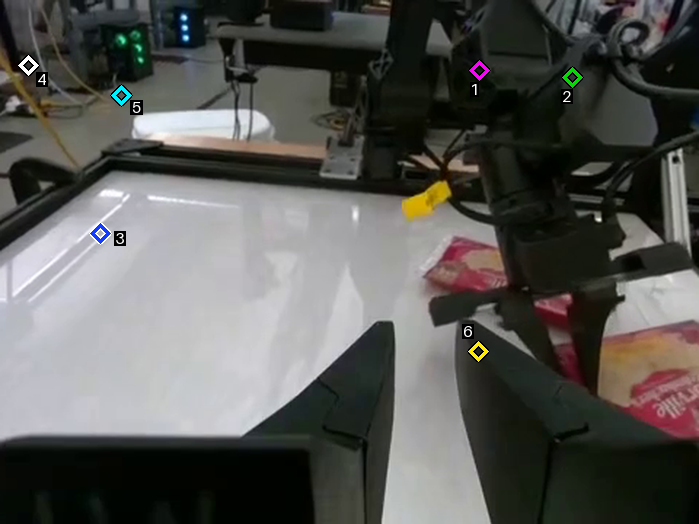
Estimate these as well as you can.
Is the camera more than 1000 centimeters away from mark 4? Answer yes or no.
No.
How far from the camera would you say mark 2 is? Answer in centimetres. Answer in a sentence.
Relative to the camera, mark 2 sits at a depth of 26.4 centimeters.
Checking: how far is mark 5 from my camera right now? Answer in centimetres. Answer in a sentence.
From the viewpoint of this photo, mark 5 is 413.8 centimeters away.
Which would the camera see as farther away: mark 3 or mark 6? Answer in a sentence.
Looking at mark 3 and mark 6, the one further back is mark 3.
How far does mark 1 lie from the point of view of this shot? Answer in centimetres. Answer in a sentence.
The depth of mark 1 is 32.6 centimeters.
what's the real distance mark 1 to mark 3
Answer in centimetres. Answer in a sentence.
As the crow flies, mark 1 to mark 3 is 42.2 centimeters.
